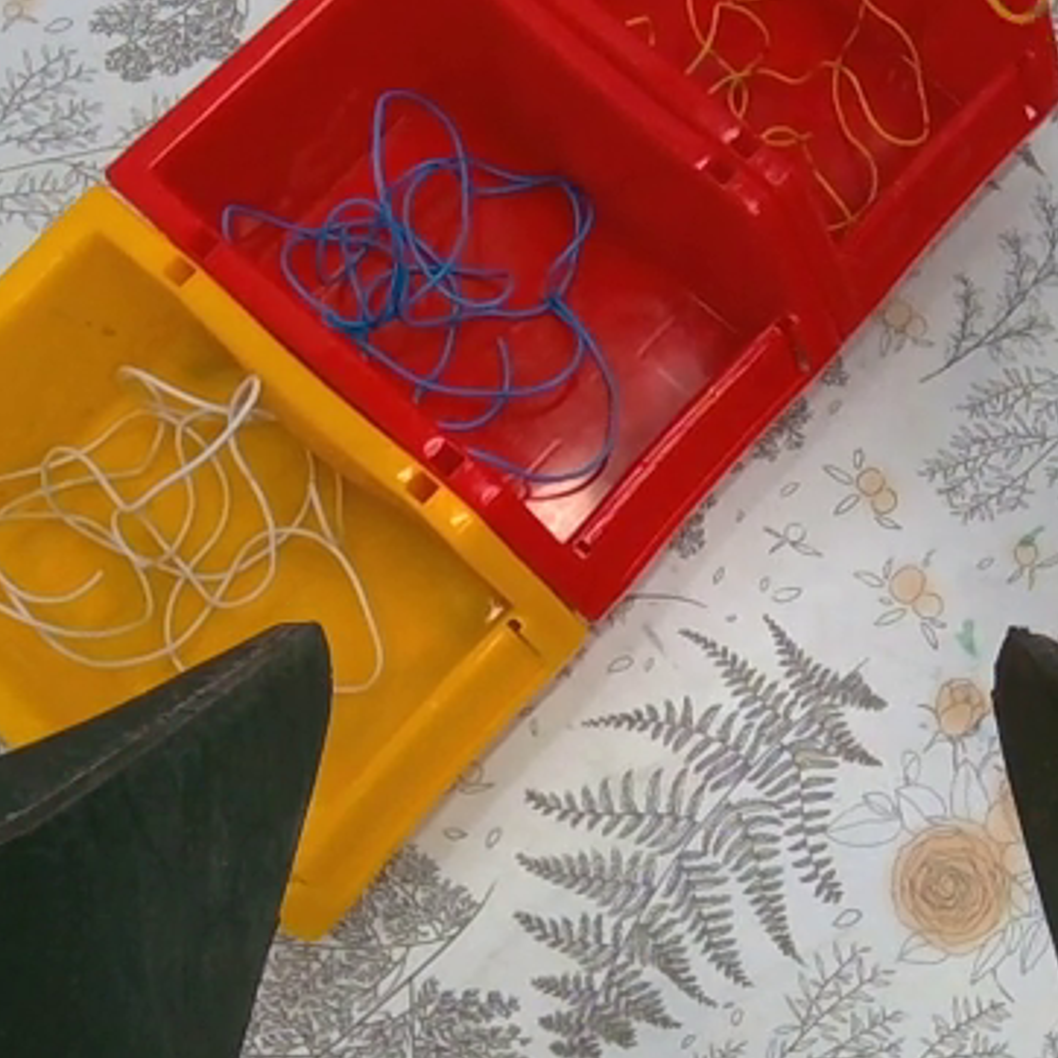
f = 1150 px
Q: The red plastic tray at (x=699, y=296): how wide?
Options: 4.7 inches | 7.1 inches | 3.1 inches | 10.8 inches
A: 4.7 inches
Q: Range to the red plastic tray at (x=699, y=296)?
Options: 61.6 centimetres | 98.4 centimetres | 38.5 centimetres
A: 38.5 centimetres
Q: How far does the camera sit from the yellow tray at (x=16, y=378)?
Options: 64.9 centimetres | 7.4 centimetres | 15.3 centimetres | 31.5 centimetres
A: 31.5 centimetres
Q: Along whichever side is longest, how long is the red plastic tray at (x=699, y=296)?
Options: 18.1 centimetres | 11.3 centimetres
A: 18.1 centimetres
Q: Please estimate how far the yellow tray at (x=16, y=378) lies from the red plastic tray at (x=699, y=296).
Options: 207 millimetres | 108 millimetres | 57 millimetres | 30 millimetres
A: 207 millimetres
